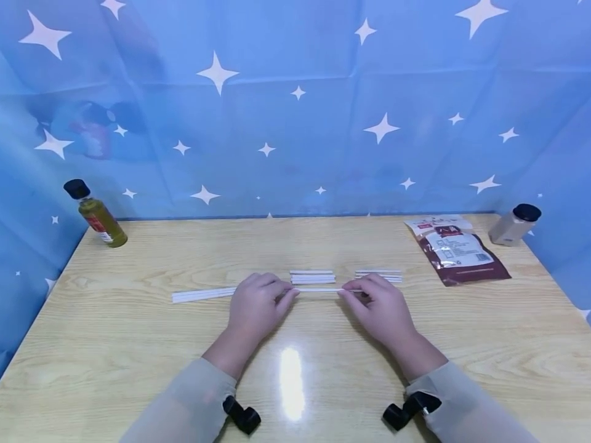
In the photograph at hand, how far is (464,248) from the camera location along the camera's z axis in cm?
62.9

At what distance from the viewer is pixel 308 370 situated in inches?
18.42

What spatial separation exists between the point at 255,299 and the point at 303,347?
12.9 centimetres

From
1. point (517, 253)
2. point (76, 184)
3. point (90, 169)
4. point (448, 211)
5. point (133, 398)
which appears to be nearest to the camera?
point (133, 398)

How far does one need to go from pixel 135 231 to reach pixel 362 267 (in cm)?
52.0

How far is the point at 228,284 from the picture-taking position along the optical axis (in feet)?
1.870

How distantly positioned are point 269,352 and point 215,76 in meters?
0.494

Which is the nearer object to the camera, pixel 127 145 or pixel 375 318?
pixel 375 318

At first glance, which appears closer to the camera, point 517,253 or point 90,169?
point 90,169

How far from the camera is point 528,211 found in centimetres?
60.3

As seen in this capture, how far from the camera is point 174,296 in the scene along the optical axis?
21.35 inches

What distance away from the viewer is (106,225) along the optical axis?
574 mm

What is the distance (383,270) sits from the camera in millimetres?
601

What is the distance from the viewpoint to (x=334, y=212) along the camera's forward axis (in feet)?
2.279

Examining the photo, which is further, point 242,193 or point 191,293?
point 242,193

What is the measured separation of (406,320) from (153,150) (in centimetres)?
55.1

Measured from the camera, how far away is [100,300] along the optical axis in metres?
0.535

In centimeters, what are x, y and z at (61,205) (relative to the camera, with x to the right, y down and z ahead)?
(-48.7, -3.8, 57.4)

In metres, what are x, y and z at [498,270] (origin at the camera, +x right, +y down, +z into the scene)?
(0.407, 0.110, 0.612)

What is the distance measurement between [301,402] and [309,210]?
0.420 m

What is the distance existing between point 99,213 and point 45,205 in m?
0.111

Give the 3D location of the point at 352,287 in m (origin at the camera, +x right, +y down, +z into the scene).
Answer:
(0.099, 0.129, 0.517)

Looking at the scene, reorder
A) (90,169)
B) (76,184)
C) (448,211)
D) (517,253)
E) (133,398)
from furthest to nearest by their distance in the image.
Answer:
(448,211)
(517,253)
(90,169)
(76,184)
(133,398)
